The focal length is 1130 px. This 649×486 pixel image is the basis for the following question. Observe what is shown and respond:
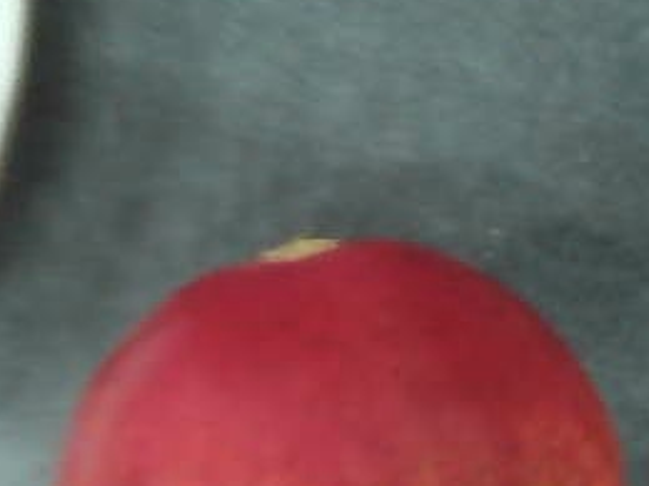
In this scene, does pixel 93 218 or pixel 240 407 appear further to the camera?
pixel 93 218

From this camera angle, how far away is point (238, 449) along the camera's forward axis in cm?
12.4

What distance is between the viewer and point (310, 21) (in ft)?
0.66

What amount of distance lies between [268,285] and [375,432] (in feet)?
0.10

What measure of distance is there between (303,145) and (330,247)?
49 mm

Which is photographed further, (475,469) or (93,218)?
(93,218)

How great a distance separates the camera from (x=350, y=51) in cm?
20.0

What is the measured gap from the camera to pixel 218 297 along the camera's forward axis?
0.469ft

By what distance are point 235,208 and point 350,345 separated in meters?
0.07

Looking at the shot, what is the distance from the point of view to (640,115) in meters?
0.19

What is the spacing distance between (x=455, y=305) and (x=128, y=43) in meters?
0.09

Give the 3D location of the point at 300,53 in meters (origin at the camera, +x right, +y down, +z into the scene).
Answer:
(-0.004, -0.033, 0.202)

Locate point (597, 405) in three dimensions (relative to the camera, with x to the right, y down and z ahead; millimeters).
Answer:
(36, 22, 149)

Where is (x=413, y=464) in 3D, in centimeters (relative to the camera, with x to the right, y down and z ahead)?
(1.0, 2.4, 12.1)

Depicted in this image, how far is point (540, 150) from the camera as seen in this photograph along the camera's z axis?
0.19 metres

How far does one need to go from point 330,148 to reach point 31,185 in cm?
5.6

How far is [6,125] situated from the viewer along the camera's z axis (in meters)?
0.20

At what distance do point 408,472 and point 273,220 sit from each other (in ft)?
0.28

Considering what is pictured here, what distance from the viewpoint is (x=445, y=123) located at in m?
0.20

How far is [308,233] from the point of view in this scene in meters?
0.20
